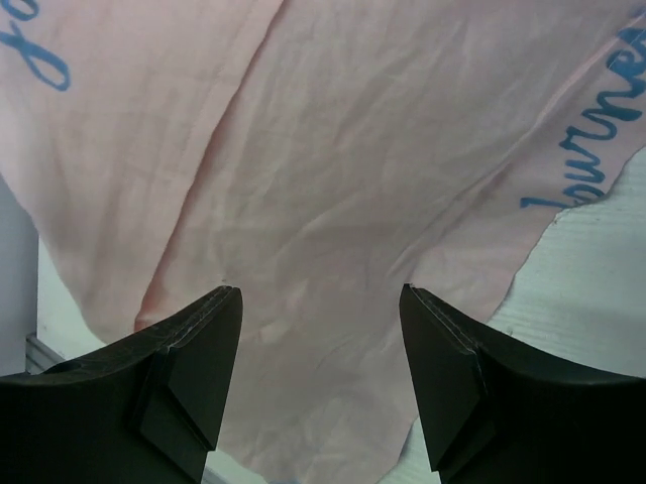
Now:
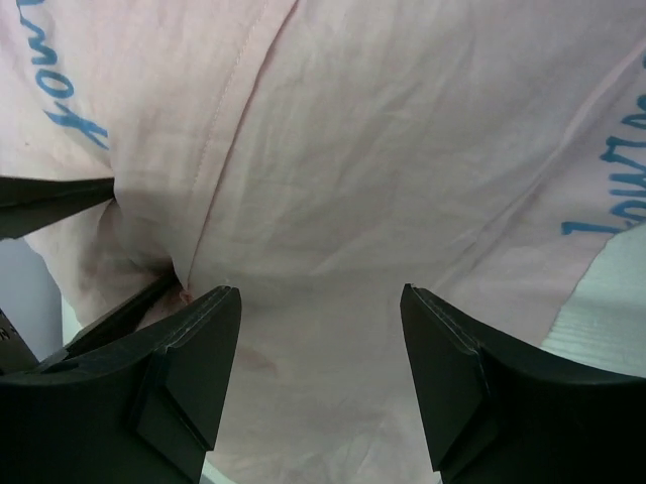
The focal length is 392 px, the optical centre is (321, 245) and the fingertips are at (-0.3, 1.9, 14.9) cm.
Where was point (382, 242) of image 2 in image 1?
[369, 201]
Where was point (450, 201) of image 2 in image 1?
[432, 168]
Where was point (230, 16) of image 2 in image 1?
out of view
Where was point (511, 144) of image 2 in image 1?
[490, 122]
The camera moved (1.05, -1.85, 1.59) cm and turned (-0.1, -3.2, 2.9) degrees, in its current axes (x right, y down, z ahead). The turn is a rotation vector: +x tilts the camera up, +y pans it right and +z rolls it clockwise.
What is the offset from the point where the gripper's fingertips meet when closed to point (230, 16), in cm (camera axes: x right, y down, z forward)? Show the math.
In image 1: out of view, so can't triangulate
Depth ~ 15.3 cm
Right of the camera ~ -3.6 cm
Down from the camera ~ -9.2 cm
From the fingertips = (right, down, depth) - fingertips = (-3.6, -9.2, 15.3) - (-0.3, 1.9, 14.9) = (-3.3, -11.1, 0.4) cm
Between the fingers? no
